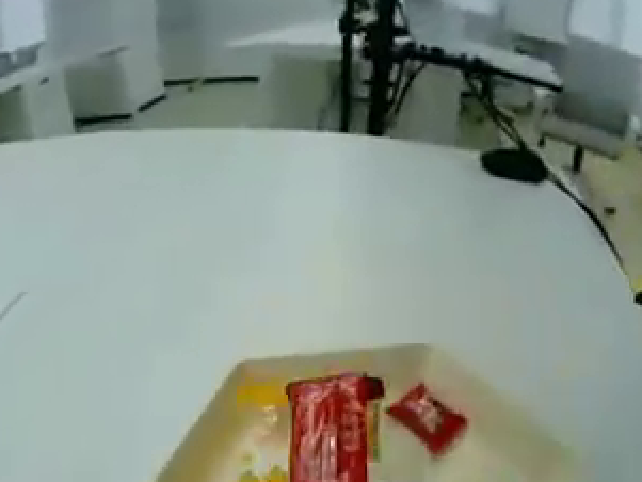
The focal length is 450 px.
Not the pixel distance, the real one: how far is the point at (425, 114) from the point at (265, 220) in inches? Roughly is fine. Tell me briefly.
Somewhere around 89 in.
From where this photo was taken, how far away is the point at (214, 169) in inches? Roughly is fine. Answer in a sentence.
The depth is 23 in.
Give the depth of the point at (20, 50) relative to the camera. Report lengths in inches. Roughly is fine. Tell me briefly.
About 144 in from the camera.
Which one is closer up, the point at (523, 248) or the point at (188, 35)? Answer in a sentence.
The closer one is the point at (523, 248).
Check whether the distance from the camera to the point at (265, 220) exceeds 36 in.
no
